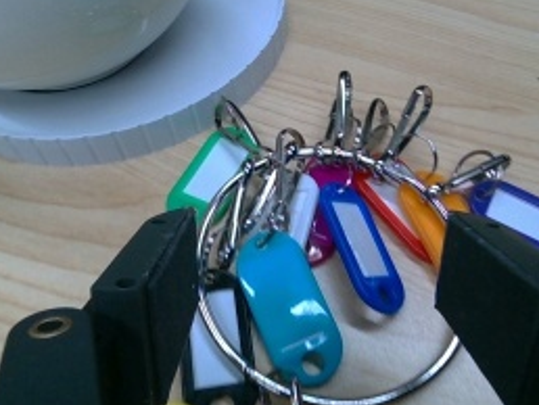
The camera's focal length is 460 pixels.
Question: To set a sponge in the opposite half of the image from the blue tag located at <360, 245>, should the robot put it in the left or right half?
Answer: left

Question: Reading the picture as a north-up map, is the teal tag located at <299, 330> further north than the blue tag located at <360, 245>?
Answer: no

